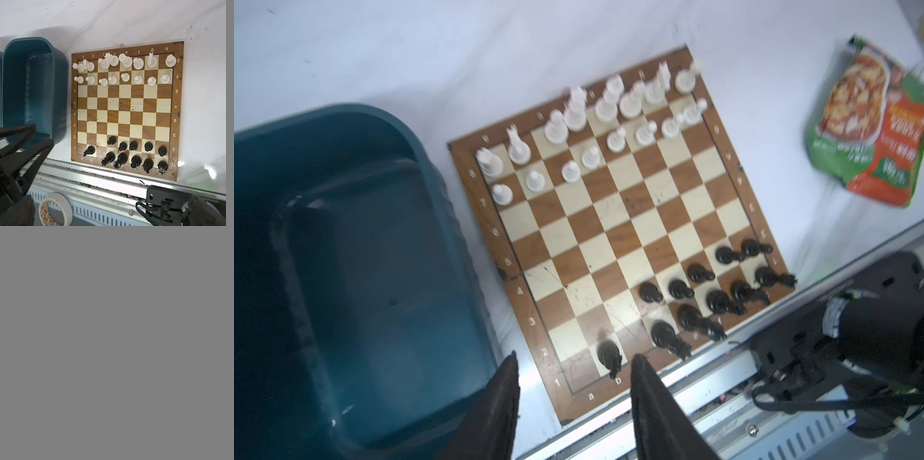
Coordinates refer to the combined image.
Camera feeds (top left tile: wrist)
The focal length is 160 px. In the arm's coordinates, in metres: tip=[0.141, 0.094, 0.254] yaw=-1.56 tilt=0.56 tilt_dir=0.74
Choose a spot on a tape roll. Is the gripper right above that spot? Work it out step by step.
Tape roll: pixel (56, 212)
Going straight down, the gripper lands at: (154, 134)
Error right in the picture ≈ -0.262 m
Error up in the picture ≈ -0.221 m
Picture right, in the arm's axes = (cos(yaw), sin(yaw)) = (cos(-1.56), sin(-1.56)) = (0.011, -1.000)
Picture up, in the arm's axes = (-sin(yaw), cos(yaw)) = (1.000, 0.011)
Move = error right · picture right + error up · picture up = -0.262 · (0.011, -1.000) + (-0.221) · (1.000, 0.011) = (-0.224, 0.260) m
New position = tip + move = (0.141, 0.094) + (-0.224, 0.260) = (-0.083, 0.354) m
Length of the move = √((-0.224)² + 0.260²) = 0.343 m
Lined up (within 0.02 m)? 0.343 ≥ 0.02, so no
